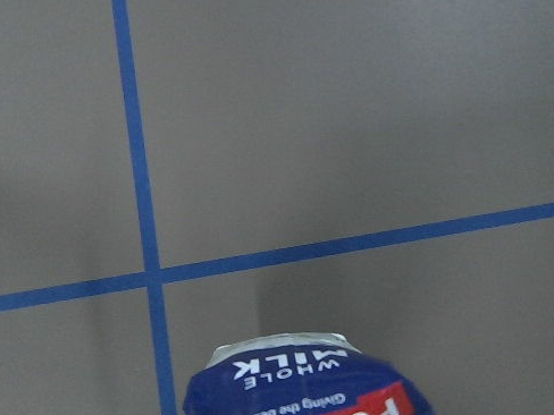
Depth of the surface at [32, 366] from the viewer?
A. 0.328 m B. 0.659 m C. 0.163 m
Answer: A
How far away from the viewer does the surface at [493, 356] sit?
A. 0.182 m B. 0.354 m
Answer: B
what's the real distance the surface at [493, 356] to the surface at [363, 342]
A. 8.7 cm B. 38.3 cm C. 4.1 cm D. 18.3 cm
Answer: A
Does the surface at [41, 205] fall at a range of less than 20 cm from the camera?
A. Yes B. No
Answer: B
